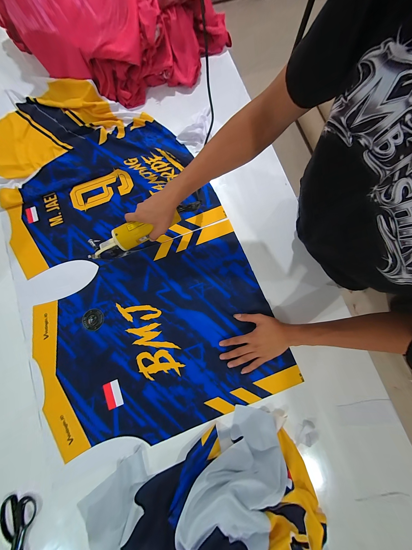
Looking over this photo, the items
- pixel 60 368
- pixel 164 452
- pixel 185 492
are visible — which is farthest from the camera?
pixel 60 368

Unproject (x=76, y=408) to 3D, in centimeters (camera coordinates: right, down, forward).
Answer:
(-33.2, 34.2, 47.1)

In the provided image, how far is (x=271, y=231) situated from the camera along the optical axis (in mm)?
553

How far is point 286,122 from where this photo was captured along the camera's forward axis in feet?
1.063

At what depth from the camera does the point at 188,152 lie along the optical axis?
1.957 feet

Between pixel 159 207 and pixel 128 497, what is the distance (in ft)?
2.148

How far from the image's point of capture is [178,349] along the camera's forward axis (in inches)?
18.98

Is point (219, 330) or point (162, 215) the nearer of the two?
point (162, 215)

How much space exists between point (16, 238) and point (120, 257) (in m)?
0.337

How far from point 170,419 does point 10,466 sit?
1.277 feet

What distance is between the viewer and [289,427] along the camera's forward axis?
0.436m

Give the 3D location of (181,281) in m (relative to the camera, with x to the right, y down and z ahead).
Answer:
(-0.070, 0.017, 0.518)

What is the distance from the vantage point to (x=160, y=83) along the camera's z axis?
25.41 inches

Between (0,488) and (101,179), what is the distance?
0.824 meters

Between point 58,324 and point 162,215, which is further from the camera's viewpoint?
point 58,324

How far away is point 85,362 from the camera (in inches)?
18.90

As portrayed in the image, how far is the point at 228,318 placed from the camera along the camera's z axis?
49.1 cm

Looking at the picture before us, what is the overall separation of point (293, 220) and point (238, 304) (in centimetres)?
30.2

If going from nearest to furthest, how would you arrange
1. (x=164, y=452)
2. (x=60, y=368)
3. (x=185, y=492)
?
(x=185, y=492) → (x=164, y=452) → (x=60, y=368)

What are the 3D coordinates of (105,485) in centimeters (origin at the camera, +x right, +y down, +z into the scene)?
(-23.7, 49.5, 43.1)

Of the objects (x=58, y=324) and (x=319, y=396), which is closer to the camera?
(x=319, y=396)

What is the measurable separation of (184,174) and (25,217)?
54.3 centimetres

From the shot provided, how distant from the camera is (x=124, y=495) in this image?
1.362 ft
